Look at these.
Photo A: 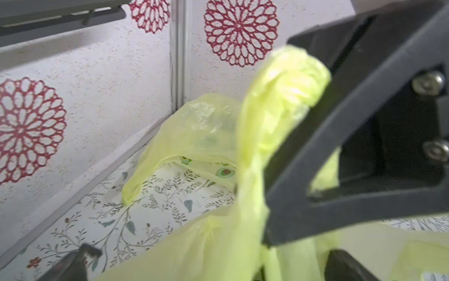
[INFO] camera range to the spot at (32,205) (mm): 458
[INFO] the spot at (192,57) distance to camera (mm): 758
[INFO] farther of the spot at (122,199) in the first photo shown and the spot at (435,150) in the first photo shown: spot at (122,199) in the first photo shown
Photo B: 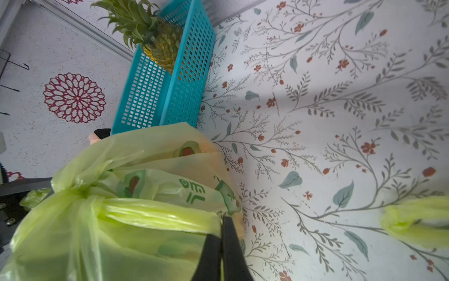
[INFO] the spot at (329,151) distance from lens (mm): 208
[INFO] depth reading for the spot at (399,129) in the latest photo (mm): 173
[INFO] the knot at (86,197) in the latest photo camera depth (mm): 120
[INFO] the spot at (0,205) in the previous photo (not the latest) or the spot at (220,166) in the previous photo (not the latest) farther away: spot at (220,166) in the previous photo (not the latest)
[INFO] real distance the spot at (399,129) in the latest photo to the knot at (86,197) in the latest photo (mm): 309
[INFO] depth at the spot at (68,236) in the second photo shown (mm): 107
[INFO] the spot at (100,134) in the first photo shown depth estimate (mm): 562
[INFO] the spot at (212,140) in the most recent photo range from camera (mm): 338
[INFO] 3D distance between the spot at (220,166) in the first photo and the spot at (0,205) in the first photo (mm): 415
